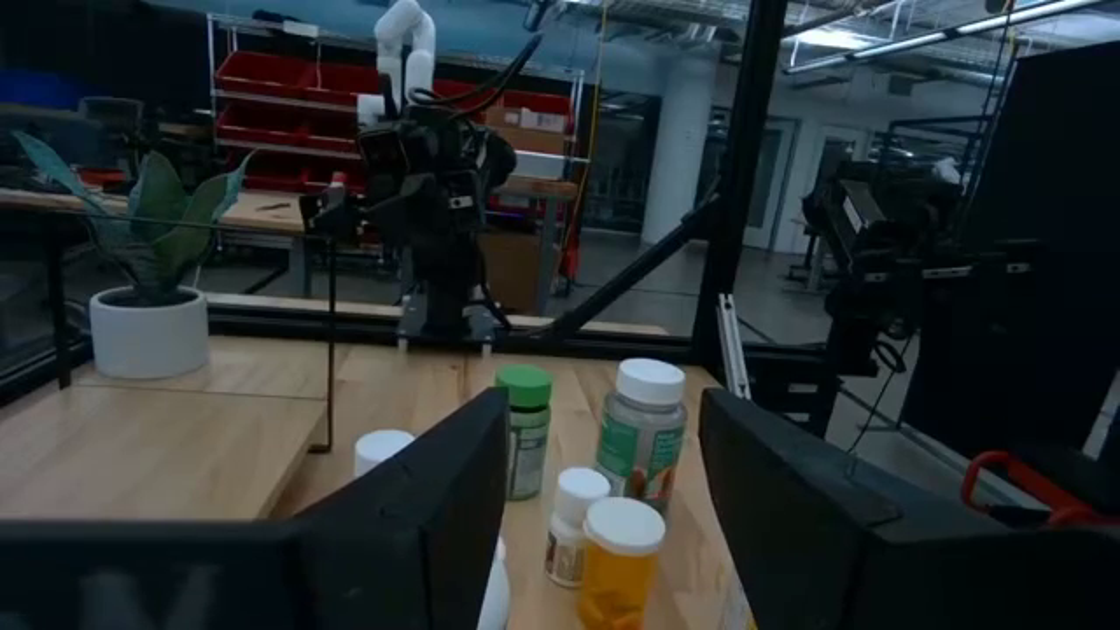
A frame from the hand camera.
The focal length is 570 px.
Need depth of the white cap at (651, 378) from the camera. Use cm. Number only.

40.7

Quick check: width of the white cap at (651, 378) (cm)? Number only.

4.8

